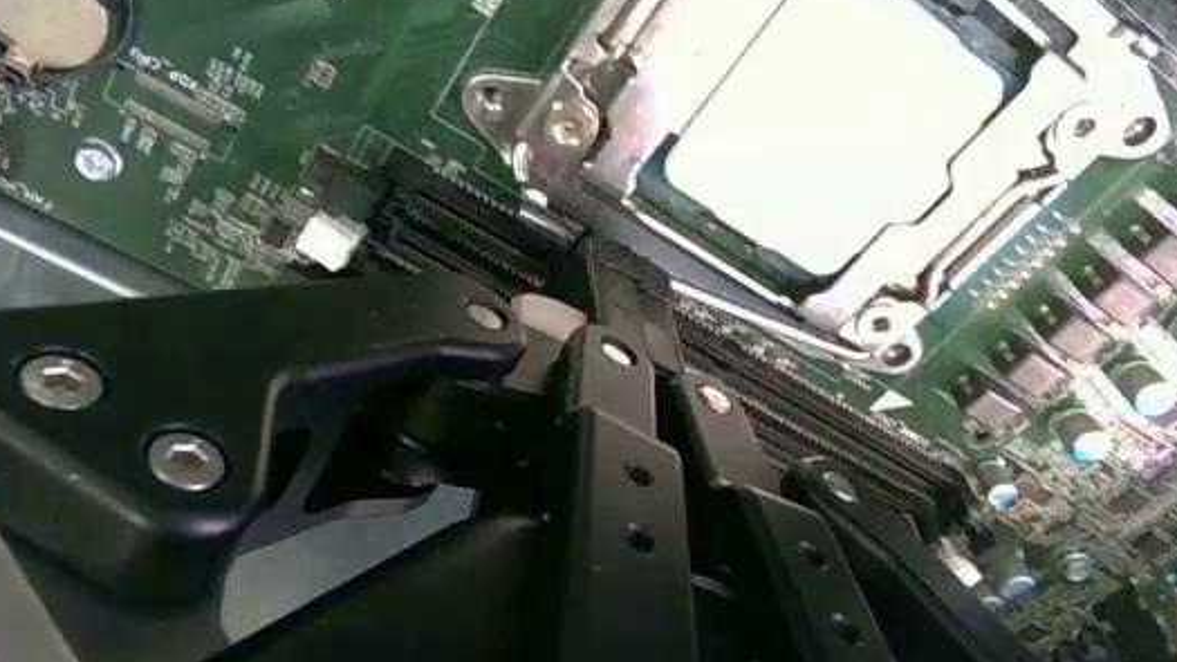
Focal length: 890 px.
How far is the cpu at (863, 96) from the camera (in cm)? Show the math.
True span ≈ 4.4 cm
Edge pixels: (752, 238), (928, 14)
Span in the image = √((928 − 752)² + (238 − 14)²) = 285 px
Depth = focal length × true span ÷ span in the image = 890 × 4.4 ÷ 285 = 13.7 cm
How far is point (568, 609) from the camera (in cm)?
7.2
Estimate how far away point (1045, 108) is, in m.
0.143
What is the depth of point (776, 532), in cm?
9.7
